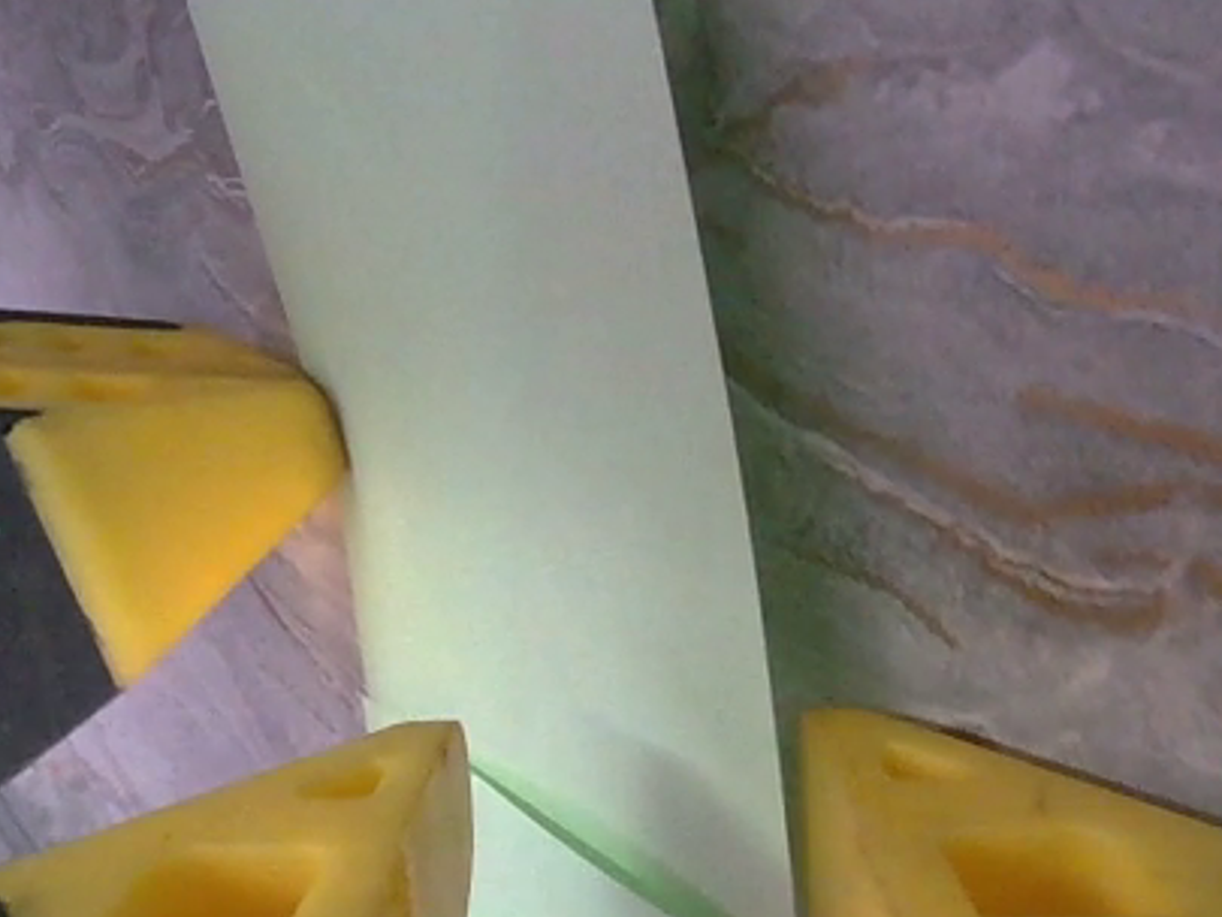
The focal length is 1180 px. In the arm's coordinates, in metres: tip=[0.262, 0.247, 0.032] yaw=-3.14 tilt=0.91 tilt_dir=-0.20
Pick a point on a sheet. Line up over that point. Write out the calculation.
Sheet: pixel (496, 294)
Spot straight below the gripper: (753, 706)
Error right in the image ≈ -0.037 m
Error up in the image ≈ 0.030 m
Image right, in the arm's axes = (cos(yaw), sin(yaw)) = (cos(-3.14), sin(-3.14)) = (-1.000, -0.002)
Image up, in the arm's axes = (-sin(yaw), cos(yaw)) = (0.002, -1.000)
Move = error right × image right + error up × image up = -0.037 × (-1.000, -0.002) + 0.030 × (0.002, -1.000) = (0.037, -0.030) m
Goal = tip + move = (0.262, 0.247) + (0.037, -0.030) = (0.299, 0.217) m
Distance to move = √(0.037² + (-0.030)²) = 0.048 m
Already lined up (within 0.02 m)? 0.048 ≥ 0.02, so no
